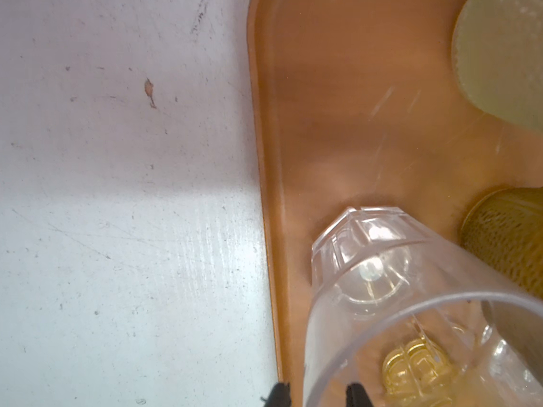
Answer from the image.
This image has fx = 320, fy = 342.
Operator: I want to know how far the surface at (445, 222) is from the tray at (352, 90). (in mm) Format: JSON
Robot: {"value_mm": 83}
Operator: What's the depth of the tray at (352, 90) in this frame in mm? Format: JSON
Robot: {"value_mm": 142}
Operator: does the surface at (411, 124) sit closer to the lens than the surface at (170, 337) does
Format: JSON
Robot: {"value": true}
Operator: closest to cam between the surface at (502, 90) and the surface at (77, 11)? Format: JSON
Robot: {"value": "surface at (502, 90)"}
Operator: Determine the distance from the surface at (170, 337) to the surface at (77, 11). (in mm) Format: JSON
Robot: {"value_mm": 147}
